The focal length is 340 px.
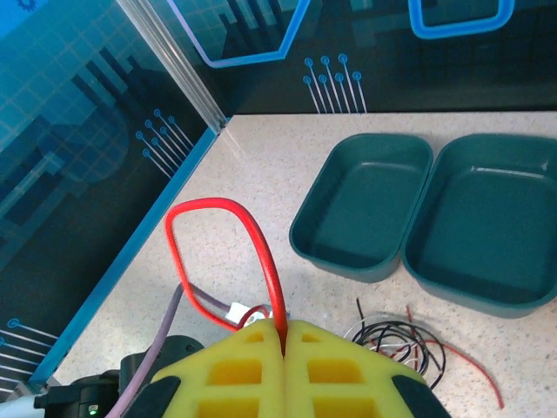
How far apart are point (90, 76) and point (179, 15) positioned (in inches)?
8.81

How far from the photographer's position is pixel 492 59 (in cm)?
51.2

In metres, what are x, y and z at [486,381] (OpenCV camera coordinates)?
(0.226, 0.185, 0.368)

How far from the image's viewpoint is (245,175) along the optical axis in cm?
74.2

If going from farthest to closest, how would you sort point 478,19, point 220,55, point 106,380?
point 220,55
point 478,19
point 106,380

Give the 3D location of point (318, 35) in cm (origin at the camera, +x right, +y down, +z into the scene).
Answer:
(7.1, -31.9, 61.0)

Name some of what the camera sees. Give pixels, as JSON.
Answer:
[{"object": "red cable", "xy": [222, 205]}]

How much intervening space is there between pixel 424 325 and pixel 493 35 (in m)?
0.42

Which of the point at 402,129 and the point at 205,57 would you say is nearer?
the point at 402,129

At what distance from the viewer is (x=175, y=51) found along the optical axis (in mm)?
794

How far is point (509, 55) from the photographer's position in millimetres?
497

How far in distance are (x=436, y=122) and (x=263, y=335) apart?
24.81 inches

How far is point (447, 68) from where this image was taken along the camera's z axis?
21.76 inches

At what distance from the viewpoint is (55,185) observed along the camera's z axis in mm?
652

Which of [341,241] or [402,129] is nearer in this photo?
[341,241]

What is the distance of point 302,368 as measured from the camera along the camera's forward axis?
0.218ft

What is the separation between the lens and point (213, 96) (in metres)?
0.89

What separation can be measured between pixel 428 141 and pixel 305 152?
9.36 inches
